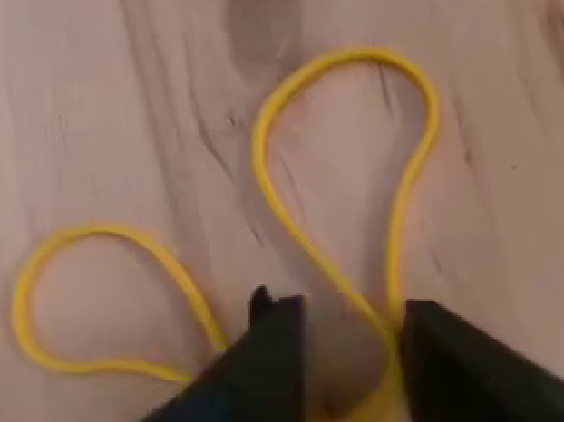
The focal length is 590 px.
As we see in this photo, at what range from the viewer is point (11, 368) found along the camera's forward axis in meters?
0.106

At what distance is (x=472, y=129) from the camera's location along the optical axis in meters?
0.095

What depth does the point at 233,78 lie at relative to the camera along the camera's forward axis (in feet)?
0.341

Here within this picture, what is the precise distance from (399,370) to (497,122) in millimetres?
43

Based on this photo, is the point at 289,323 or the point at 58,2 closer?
the point at 289,323

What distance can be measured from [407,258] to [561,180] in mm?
27

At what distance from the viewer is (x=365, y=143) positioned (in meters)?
0.098

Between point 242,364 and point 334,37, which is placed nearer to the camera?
point 242,364

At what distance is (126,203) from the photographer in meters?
0.105

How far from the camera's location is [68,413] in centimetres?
10.3

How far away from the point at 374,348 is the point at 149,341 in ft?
0.124

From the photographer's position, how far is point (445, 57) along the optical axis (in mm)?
98

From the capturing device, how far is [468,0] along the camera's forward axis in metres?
0.099

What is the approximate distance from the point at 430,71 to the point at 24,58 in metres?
0.075

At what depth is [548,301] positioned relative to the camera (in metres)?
0.090

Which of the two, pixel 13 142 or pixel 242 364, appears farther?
pixel 13 142

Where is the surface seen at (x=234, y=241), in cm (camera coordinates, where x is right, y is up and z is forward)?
(-0.8, -0.5, 10.0)

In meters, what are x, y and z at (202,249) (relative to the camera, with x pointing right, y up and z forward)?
(-0.013, -0.006, 0.101)

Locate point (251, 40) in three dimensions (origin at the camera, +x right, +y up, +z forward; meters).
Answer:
(-0.005, 0.030, 0.104)

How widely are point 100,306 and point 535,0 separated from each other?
90 millimetres

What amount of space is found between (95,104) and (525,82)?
0.246ft
